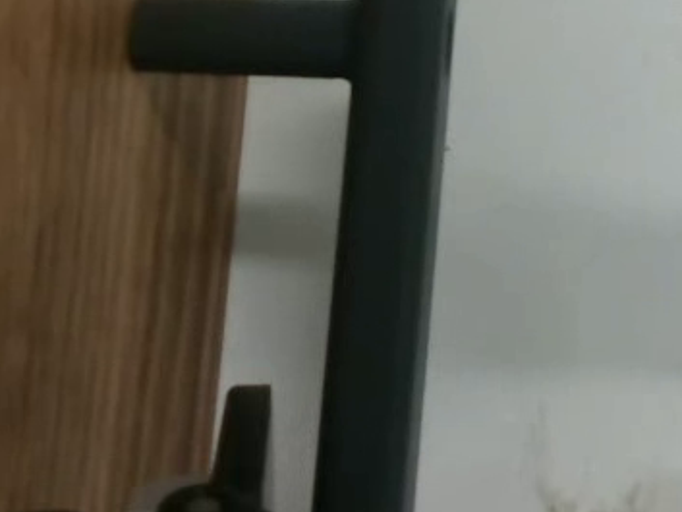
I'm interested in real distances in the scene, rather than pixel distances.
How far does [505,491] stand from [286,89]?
10.2 centimetres

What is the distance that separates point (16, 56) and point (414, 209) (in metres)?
0.066

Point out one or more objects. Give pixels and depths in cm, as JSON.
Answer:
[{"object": "handle", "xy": [381, 209], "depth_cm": 18.9}]

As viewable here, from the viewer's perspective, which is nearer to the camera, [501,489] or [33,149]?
[33,149]

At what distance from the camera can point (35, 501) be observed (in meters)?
0.186

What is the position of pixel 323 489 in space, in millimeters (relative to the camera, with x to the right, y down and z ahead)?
(-3, 37, 189)

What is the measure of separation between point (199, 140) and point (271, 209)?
0.031 metres

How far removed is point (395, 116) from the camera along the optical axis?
0.189 metres

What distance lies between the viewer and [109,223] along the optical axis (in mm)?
204

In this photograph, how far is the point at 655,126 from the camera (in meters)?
0.248

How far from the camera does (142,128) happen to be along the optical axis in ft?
0.702

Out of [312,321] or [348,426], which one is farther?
[312,321]

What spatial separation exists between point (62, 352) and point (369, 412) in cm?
5.1

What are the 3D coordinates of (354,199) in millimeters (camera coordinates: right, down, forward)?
(2, -9, 190)

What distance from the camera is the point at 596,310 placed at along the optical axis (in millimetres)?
248

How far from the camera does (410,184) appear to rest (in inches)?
7.43

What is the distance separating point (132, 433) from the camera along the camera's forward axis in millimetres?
222

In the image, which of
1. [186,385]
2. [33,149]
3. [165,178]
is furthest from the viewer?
[186,385]
